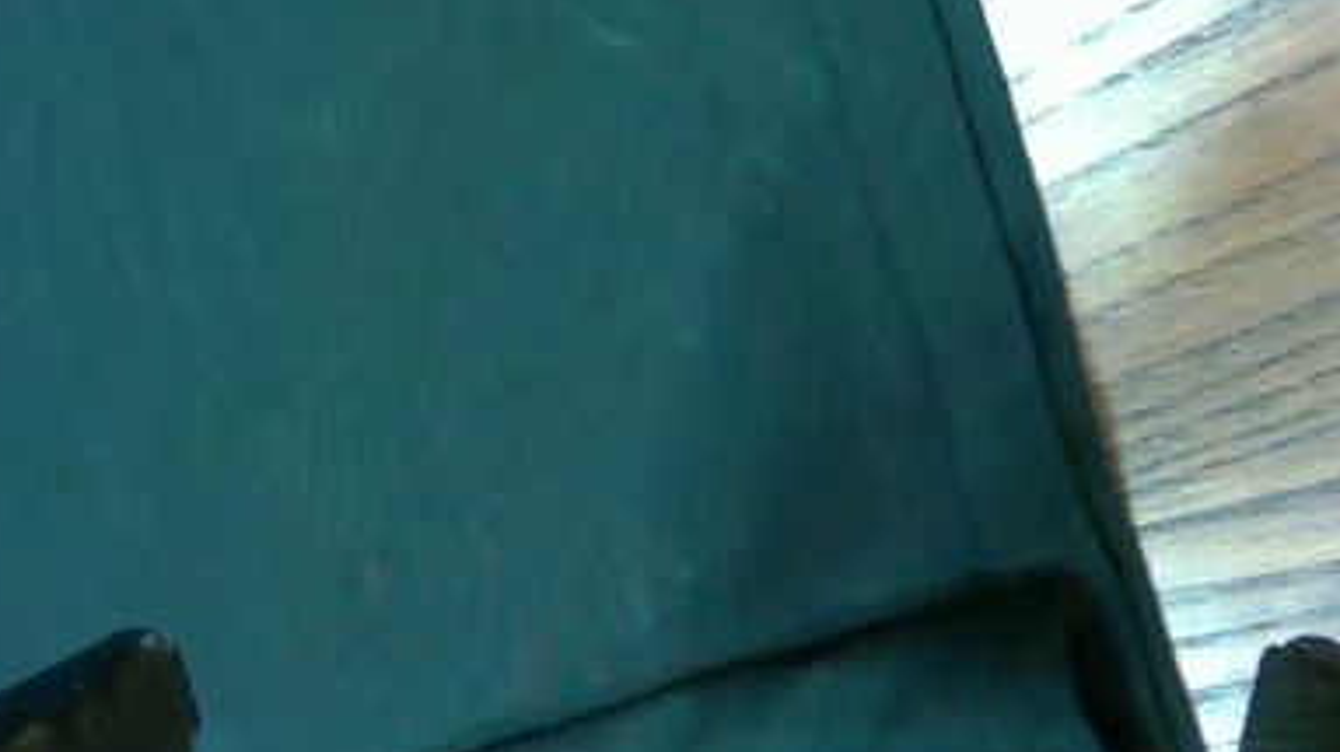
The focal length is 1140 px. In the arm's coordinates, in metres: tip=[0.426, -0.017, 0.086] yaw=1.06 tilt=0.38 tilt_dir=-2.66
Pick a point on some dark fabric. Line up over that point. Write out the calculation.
Dark fabric: at (320, 253)
Where the gripper would land: (905, 376)
Offset right in the image ≈ -0.110 m
Offset up in the image ≈ 0.012 m
Image right, in the arm's axes = (cos(yaw), sin(yaw)) = (cos(1.06), sin(1.06)) = (0.489, 0.872)
Image up, in the arm's axes = (-sin(yaw), cos(yaw)) = (-0.872, 0.489)
Move = offset right × image right + offset up × image up = -0.110 × (0.489, 0.872) + 0.012 × (-0.872, 0.489) = (-0.064, -0.090) m
Target = tip + move = (0.426, -0.017) + (-0.064, -0.090) = (0.362, -0.107) m
Distance to move = √((-0.064)² + (-0.090)²) = 0.110 m
Already lined up (within 0.02 m)? 0.110 ≥ 0.02, so no
